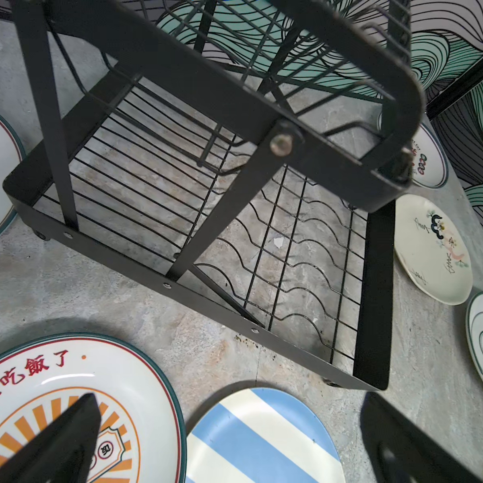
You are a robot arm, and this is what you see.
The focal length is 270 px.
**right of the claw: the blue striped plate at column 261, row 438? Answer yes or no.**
yes

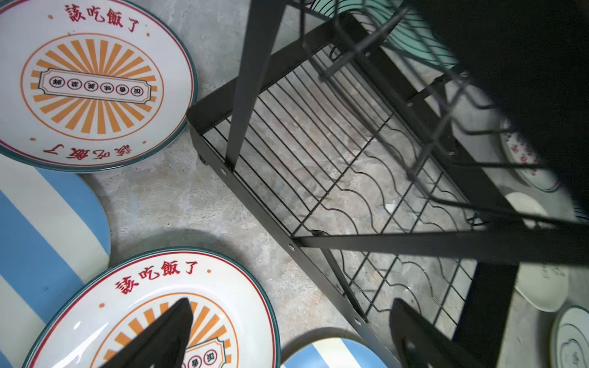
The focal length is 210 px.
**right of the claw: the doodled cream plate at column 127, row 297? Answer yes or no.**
no

